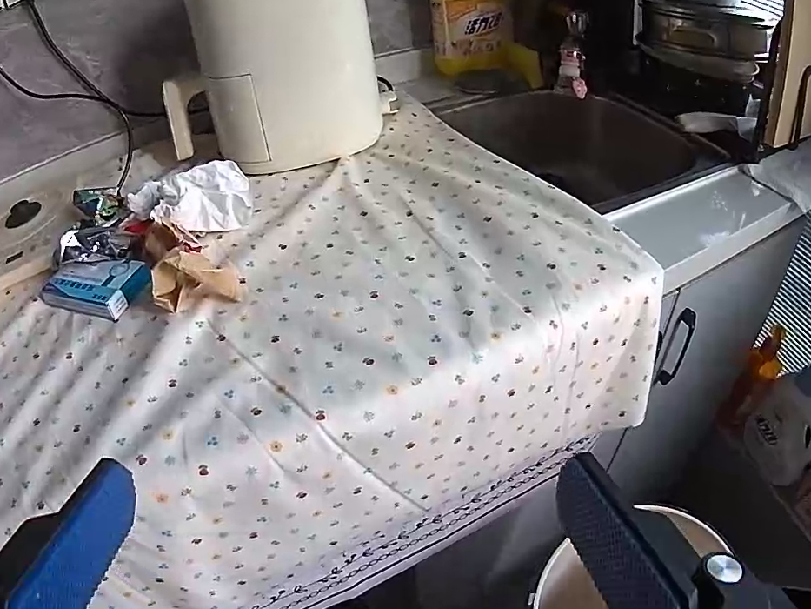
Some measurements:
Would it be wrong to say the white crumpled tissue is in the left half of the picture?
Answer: no
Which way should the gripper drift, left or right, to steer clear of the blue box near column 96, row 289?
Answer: right
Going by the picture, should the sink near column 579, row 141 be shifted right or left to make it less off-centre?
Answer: left
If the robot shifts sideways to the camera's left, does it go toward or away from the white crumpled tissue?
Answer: toward
